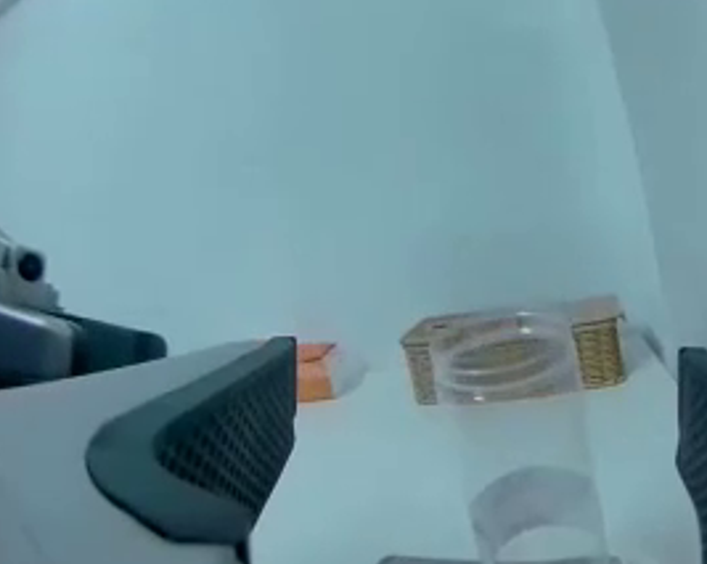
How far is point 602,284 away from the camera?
0.59 m

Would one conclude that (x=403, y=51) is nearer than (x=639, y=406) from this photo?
No

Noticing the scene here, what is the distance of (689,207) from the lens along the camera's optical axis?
38.5 centimetres

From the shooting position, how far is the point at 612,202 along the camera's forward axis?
0.54 metres

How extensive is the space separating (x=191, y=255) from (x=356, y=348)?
1.411 ft

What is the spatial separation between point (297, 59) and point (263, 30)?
0.401 ft

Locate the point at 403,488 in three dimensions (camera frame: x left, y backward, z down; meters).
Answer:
(-0.042, -0.436, 0.221)

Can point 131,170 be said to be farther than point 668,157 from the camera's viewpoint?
Yes

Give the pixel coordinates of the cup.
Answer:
[536,552]

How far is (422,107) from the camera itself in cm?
65.3

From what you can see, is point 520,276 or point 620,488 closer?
point 620,488

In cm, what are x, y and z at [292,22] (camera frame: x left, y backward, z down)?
(15.7, -73.1, -51.4)

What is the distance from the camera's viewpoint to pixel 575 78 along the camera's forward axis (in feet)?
1.73

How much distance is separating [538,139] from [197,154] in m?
0.73

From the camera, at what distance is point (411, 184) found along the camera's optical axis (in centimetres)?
69.1

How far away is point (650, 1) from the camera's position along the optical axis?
0.34 meters

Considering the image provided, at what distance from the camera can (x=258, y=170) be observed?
0.83 metres

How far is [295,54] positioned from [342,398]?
648 millimetres
